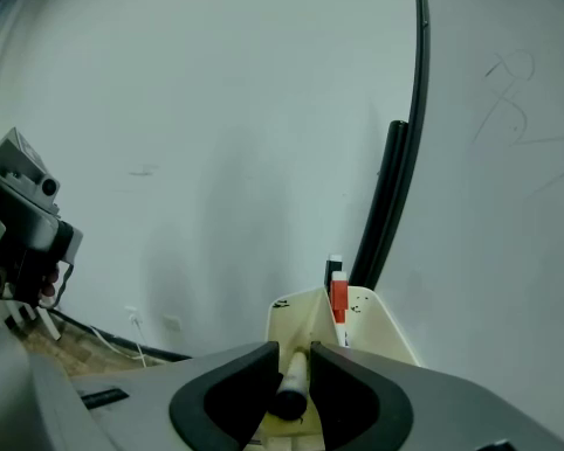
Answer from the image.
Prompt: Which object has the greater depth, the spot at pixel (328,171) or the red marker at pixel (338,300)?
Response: the spot at pixel (328,171)

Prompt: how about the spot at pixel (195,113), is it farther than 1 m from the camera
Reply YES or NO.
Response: NO

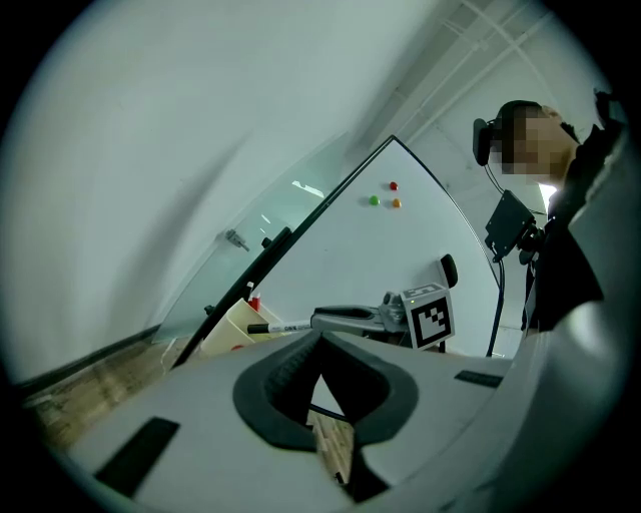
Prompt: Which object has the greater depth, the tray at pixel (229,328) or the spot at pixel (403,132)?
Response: the spot at pixel (403,132)

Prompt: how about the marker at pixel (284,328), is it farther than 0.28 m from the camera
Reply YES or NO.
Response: NO

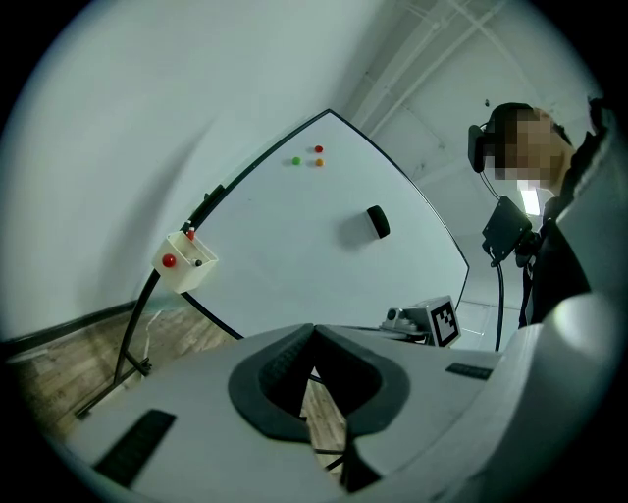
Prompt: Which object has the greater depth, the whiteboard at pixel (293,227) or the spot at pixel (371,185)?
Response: the spot at pixel (371,185)

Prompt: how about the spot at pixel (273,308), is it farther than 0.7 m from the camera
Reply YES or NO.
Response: NO

